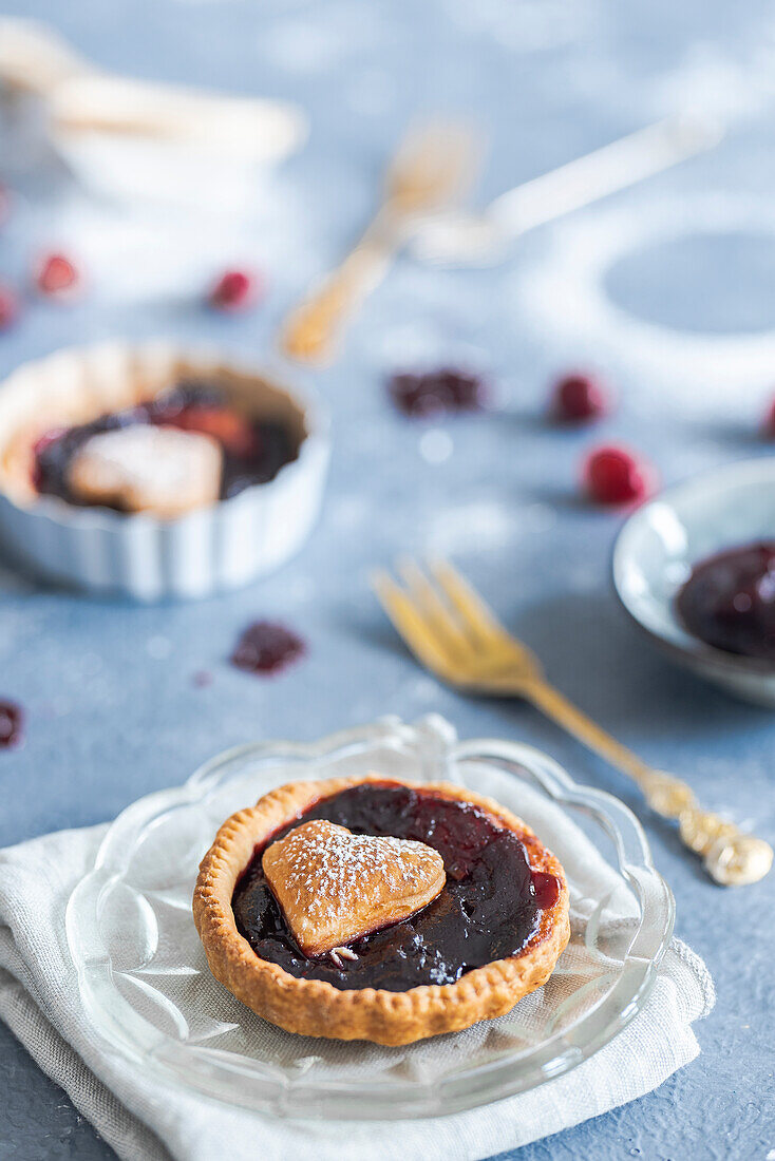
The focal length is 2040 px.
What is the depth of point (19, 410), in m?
0.738
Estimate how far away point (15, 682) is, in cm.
65.4
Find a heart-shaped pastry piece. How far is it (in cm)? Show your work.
Position in the image: (347, 881)
Edges: (270, 886), (446, 877)
Size in pixels = sqrt((446 - 270)**2 + (886 - 877)**2) = 176 px
Real size ~ 4.3 cm
Depth = focal length * real size / size in pixels = 2040 * 4.3 / 176 = 49.8 cm
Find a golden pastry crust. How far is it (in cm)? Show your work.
Position in the image: (363, 1001)
Edges: (193, 903), (548, 973)
Size in pixels = sqrt((548 - 193)**2 + (973 - 903)**2) = 362 px
Real size ~ 8.7 cm
Depth = focal length * real size / size in pixels = 2040 * 8.7 / 362 = 49.0 cm
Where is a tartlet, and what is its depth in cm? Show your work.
Position in the image: (402, 949)
Edges: (196, 917), (566, 914)
Size in pixels = sqrt((566 - 196)**2 + (917 - 914)**2) = 370 px
Real size ~ 9.2 cm
Depth = focal length * real size / size in pixels = 2040 * 9.2 / 370 = 50.7 cm
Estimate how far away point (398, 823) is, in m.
0.536
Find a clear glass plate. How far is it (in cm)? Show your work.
Position in the image: (360, 1078)
Edges: (72, 952), (672, 919)
Size in pixels = sqrt((672 - 72)**2 + (952 - 919)**2) = 601 px
Real size ~ 15.1 cm
Depth = focal length * real size / size in pixels = 2040 * 15.1 / 601 = 51.3 cm
